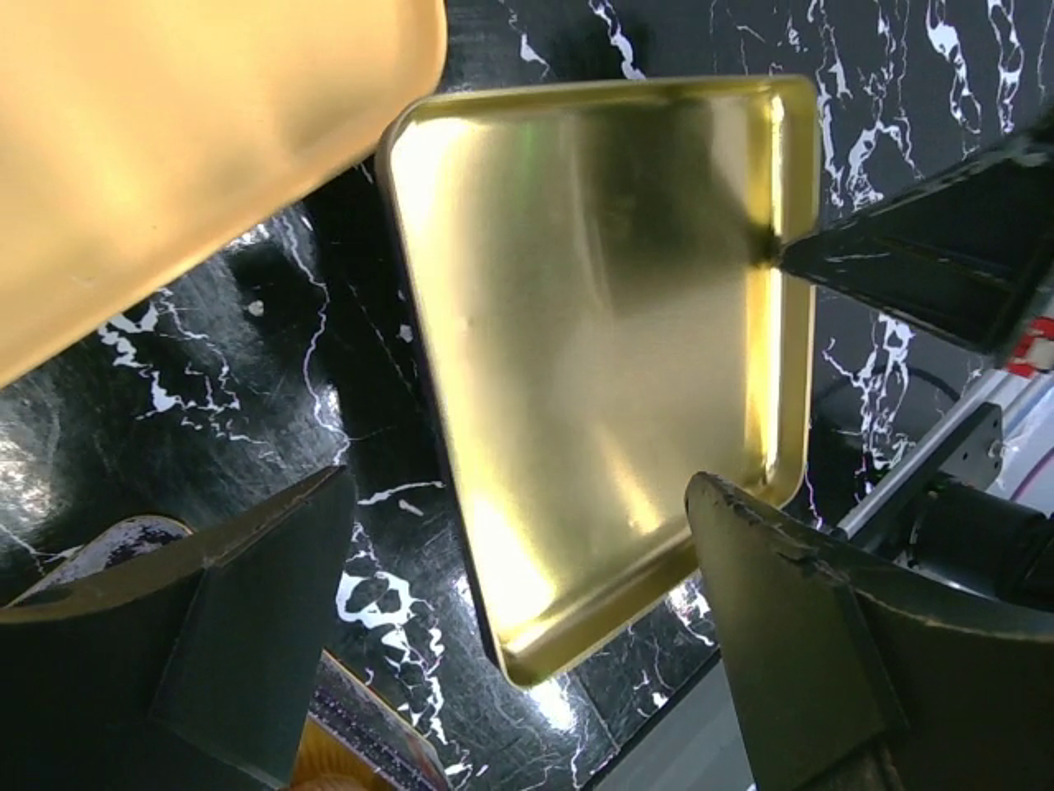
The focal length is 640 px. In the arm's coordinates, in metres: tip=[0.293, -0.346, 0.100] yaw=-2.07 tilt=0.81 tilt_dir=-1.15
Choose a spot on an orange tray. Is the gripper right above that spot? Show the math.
Orange tray: pixel (162, 122)
Going straight down, the gripper lands at: (386, 401)
Error right in the picture ≈ -0.060 m
Error up in the picture ≈ 0.082 m
Picture right, in the arm's axes = (cos(yaw), sin(yaw)) = (cos(-2.07), sin(-2.07)) = (-0.479, -0.878)
Picture up, in the arm's axes = (-sin(yaw), cos(yaw)) = (0.878, -0.479)
Move = error right * picture right + error up * picture up = -0.060 * (-0.479, -0.878) + 0.082 * (0.878, -0.479) = (0.101, 0.013) m
Target = tip + move = (0.293, -0.346) + (0.101, 0.013) = (0.394, -0.333) m
Length of the move = sqrt(0.101^2 + 0.013^2) = 0.102 m
Lined up (within 0.02 m)? 0.102 >= 0.02, so no
